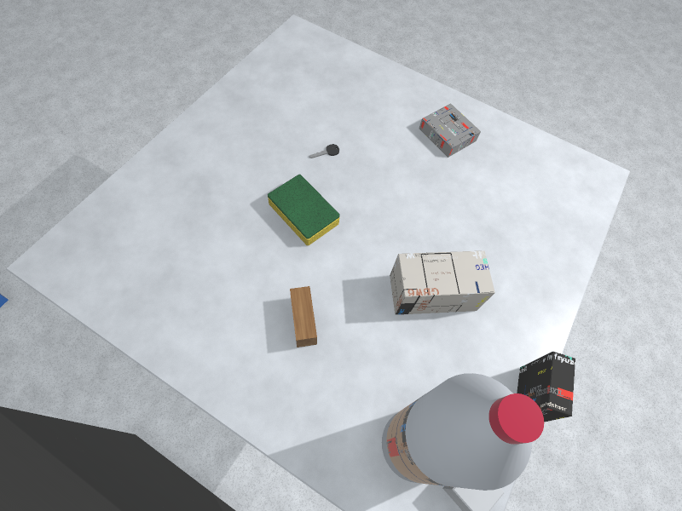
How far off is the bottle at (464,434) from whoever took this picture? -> About 0.307 m
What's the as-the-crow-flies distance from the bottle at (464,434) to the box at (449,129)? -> About 0.591 m
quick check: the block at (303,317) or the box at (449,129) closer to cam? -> The block
